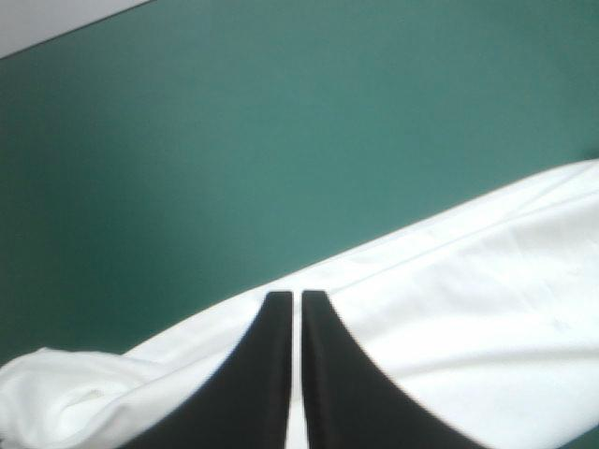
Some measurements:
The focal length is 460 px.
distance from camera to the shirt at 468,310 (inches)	12.4
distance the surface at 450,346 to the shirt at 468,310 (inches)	1.1
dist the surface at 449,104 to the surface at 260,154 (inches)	6.0
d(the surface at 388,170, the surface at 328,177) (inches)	1.8
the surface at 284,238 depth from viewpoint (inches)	12.9
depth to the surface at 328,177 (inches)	13.4
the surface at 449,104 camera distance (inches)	14.2
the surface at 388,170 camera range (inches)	13.6
